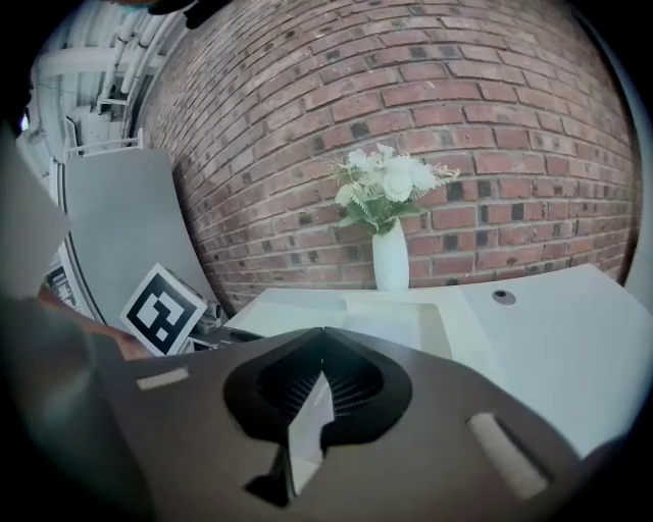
Tell me the distance from the viewpoint to the point at (363,310). Give it in inches. A rough figure will do.
Answer: 13
What's the as-the-crow-flies distance from the point at (363,310) to the point at (338,244)? Give it in inches. A rough figure will do.
Answer: 7
Give me the range from the camera to the point at (466,220). Give it in inches. A rough figure will do.
Answer: 11
What's the camera's distance to the point at (268,169)? Give it in inches. A rough figure will do.
Answer: 16
